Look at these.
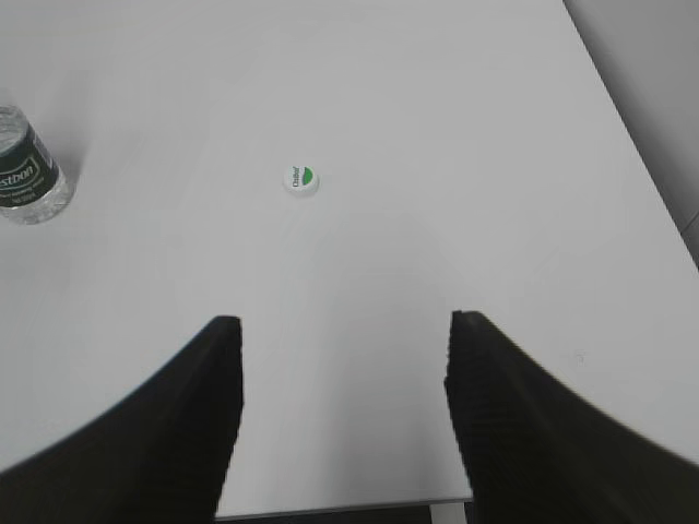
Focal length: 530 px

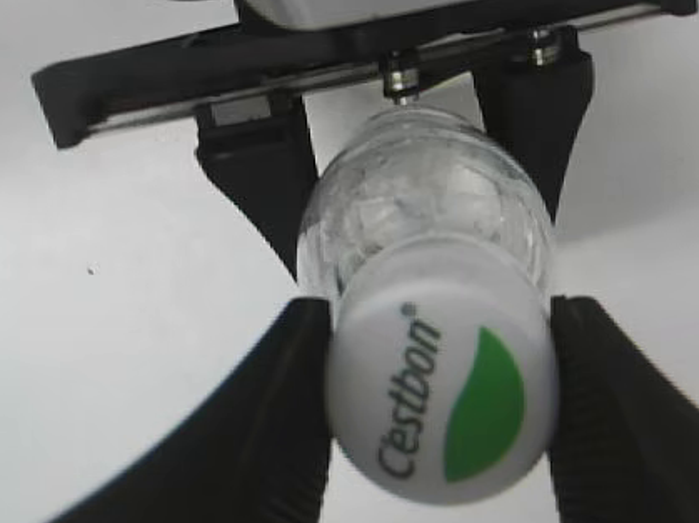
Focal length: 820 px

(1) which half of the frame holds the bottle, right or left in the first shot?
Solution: Left
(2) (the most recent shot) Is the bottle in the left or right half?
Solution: Right
